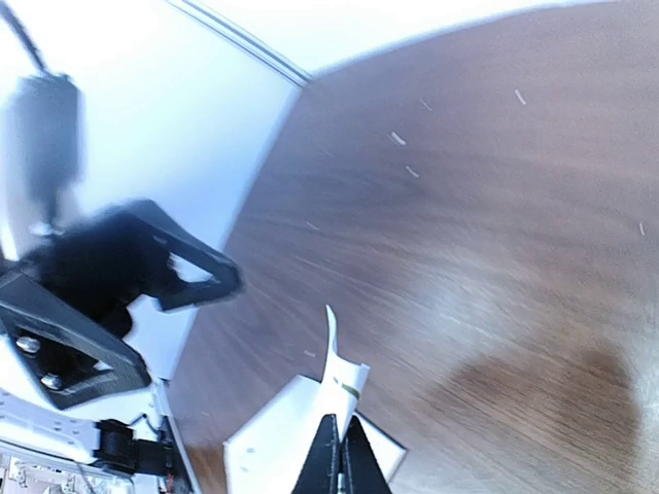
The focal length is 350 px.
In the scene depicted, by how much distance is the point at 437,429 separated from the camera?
0.678 ft

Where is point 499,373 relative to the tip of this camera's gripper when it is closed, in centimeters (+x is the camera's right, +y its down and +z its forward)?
(10.2, 2.6, 10.1)

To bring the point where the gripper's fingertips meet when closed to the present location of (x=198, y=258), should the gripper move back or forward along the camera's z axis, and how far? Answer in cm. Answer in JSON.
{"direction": "forward", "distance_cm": 6.6}

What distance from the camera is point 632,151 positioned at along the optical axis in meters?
0.167

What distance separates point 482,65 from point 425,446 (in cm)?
34.7

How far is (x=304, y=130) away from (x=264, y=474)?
501mm

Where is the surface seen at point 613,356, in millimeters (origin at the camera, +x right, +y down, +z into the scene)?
(153, 61, 143)

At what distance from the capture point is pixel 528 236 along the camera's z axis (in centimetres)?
21.3

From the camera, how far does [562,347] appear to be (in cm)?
16.8

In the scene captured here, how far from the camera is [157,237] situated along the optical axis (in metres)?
0.165

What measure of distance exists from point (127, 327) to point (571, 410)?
255 mm

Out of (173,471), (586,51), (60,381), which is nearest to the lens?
(60,381)

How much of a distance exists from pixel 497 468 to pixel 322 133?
467mm

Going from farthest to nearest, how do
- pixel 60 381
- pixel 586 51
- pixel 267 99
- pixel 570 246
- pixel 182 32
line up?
pixel 267 99
pixel 182 32
pixel 586 51
pixel 570 246
pixel 60 381

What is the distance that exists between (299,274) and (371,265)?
0.112 meters

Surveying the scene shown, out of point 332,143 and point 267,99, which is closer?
point 332,143

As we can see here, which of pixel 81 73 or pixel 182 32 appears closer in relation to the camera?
pixel 81 73

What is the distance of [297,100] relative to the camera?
25.53 inches

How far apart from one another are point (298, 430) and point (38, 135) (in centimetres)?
30.8

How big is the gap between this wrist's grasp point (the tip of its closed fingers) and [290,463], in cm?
25.5

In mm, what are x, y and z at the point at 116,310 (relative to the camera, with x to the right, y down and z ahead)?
(-122, 37, 168)

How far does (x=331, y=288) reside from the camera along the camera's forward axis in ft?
1.149

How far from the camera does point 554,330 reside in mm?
176

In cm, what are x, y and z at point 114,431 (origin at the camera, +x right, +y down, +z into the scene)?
(-34.0, 28.9, 41.3)

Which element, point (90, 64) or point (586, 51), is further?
point (90, 64)

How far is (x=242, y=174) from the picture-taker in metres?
0.683

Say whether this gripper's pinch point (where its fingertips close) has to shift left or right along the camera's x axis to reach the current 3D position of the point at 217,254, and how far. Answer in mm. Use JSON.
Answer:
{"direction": "left", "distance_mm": 56}
